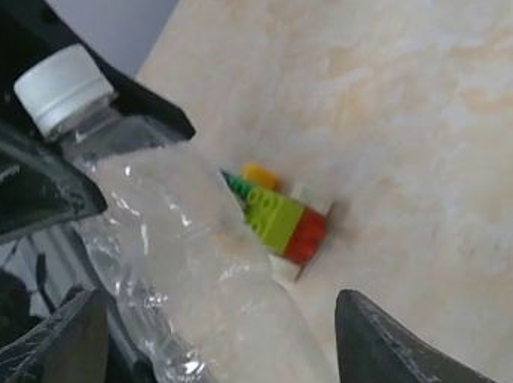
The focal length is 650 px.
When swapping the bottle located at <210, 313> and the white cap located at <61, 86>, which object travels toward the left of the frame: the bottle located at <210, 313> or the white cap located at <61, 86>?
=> the bottle
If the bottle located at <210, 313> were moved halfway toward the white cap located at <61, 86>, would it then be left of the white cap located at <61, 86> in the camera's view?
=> no
